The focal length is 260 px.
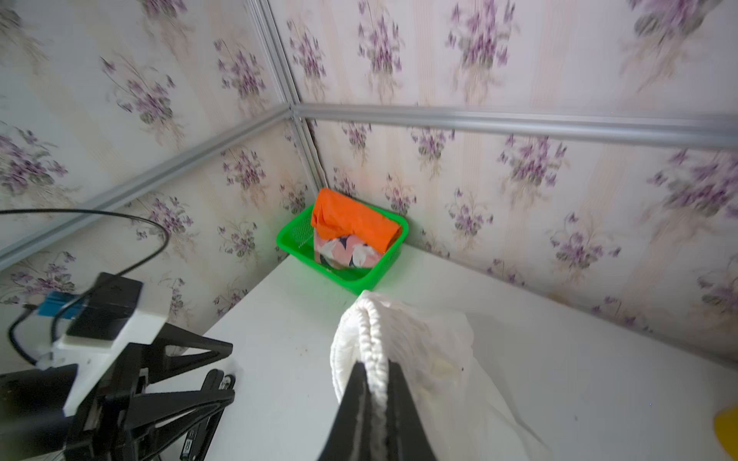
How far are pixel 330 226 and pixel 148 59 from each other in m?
0.55

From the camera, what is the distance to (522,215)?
1.931 feet

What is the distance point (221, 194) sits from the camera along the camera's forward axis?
72.1cm

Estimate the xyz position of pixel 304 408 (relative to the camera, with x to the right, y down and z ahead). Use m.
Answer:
(-0.133, 0.339, 0.524)

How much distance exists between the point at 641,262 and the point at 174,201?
1.03 meters

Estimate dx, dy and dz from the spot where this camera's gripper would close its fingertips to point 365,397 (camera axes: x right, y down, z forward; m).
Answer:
(-0.002, -0.002, -0.015)

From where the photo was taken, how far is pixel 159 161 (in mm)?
600

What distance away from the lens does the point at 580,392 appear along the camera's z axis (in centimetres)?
45.8

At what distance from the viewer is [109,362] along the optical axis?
0.631 ft

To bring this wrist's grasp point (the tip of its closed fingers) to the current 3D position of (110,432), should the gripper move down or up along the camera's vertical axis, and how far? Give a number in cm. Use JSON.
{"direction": "down", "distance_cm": 9.5}

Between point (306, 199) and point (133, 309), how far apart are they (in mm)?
787

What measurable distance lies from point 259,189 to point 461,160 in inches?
23.30

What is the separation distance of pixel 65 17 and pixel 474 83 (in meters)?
0.75

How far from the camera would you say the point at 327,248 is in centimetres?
81.1

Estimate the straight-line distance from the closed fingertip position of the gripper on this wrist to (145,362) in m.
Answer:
0.24

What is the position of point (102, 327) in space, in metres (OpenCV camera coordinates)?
(-0.195, 0.067, 0.188)

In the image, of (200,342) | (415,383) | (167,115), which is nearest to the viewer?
(415,383)

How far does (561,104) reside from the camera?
0.44 meters

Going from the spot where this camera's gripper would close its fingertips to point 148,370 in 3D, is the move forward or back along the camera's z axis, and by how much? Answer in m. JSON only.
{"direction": "forward", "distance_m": 0.129}

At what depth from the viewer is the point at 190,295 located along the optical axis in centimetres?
72.7

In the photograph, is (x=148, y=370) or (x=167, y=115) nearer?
(x=148, y=370)

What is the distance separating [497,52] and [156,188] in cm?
76.8

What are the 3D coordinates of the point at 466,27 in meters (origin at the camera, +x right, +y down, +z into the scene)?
(0.172, -0.335, 0.461)

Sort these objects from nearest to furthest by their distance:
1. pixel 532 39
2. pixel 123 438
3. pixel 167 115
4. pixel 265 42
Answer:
pixel 123 438
pixel 532 39
pixel 167 115
pixel 265 42

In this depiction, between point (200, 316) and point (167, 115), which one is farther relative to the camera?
point (200, 316)

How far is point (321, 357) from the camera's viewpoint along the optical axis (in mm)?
590

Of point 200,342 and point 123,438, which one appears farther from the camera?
point 200,342
